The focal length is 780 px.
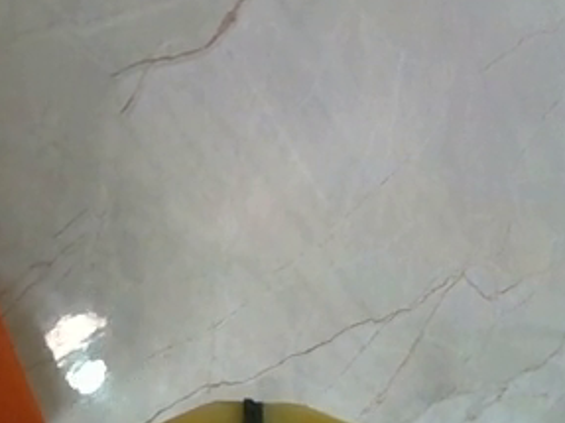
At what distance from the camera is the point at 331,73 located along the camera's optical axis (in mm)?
137

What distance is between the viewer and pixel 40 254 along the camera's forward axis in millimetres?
98

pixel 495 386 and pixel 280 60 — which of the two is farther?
pixel 495 386

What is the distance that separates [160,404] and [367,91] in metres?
0.07

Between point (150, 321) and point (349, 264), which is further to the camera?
point (349, 264)

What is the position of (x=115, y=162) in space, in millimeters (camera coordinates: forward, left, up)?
(105, 23, 7)

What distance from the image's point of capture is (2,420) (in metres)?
0.09

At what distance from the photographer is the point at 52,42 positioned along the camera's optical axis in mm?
96

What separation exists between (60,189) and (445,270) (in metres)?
0.10

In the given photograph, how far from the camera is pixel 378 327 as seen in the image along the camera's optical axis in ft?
0.51

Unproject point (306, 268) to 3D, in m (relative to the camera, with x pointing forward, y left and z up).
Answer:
(0.137, -0.004, -0.010)

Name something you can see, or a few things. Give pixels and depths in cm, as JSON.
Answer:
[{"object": "pale marble-like table", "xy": [479, 107], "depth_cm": 17.8}]

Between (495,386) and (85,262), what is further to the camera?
(495,386)

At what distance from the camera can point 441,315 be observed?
173 mm

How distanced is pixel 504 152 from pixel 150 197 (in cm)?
10.8

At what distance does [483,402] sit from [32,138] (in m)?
0.14

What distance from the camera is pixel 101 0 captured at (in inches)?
3.96

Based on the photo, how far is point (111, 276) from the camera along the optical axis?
0.349 feet
